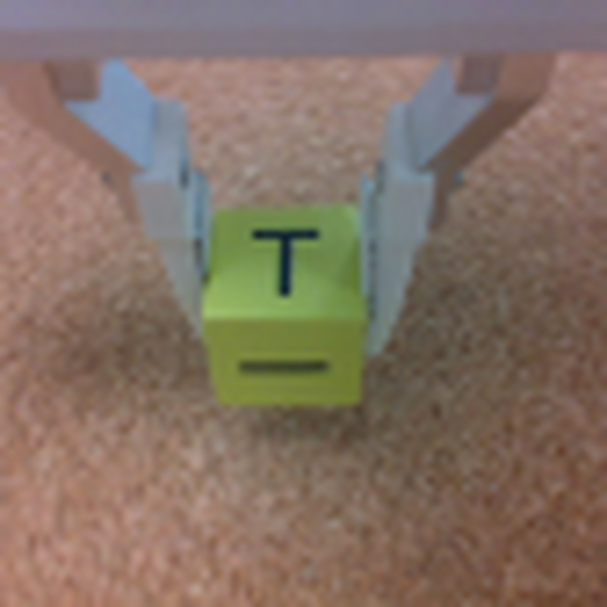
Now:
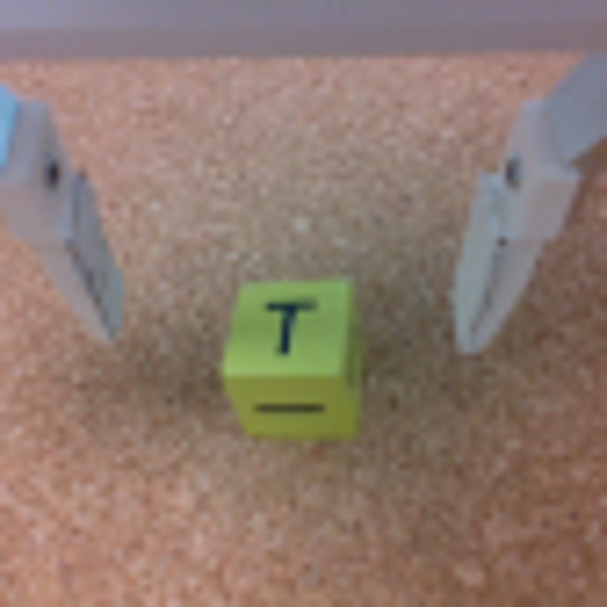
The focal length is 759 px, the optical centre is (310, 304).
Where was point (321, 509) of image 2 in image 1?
[333, 504]
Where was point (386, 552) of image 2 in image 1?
[391, 567]
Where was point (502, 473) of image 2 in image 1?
[536, 512]
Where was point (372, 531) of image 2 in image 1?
[381, 540]
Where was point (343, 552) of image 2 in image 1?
[345, 555]
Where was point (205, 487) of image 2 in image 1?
[219, 451]
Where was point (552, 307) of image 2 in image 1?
out of view
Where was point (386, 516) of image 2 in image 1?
[400, 528]
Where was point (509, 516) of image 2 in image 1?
[534, 562]
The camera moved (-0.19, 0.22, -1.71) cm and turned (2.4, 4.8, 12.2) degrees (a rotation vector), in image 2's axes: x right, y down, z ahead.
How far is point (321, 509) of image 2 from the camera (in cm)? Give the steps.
In image 1: (333, 504)
Lens distortion: small
With the camera's turn undone = (333, 504) rotated by (-2.4, -4.8, -12.2) degrees = (315, 535)
Shift in y = 535 - 509 = 26 px
Pixels from centre = 535 - 304 = 231 px
Depth = (focal length * move down - pixels from centre * move ahead) / shift = (759 * 0.22 - 231 * (-1.71)) / 26 = (166.98 - (-395.01)) / 26 = 561.99 / 26 = 21.6 cm
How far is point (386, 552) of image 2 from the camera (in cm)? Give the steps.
In image 1: (391, 567)
Lens distortion: small
With the camera's turn undone = (391, 567) rotated by (-2.4, -4.8, -12.2) degrees = (386, 584)
Shift in y = 584 - 552 = 32 px
Pixels from centre = 584 - 304 = 280 px
Depth = (focal length * move down - pixels from centre * move ahead) / shift = (759 * 0.22 - 280 * (-1.71)) / 32 = (166.98 - (-478.8)) / 32 = 645.78 / 32 = 20.2 cm
